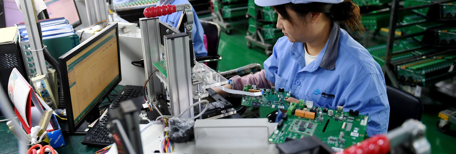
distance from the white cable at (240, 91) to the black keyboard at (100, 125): 0.63 m
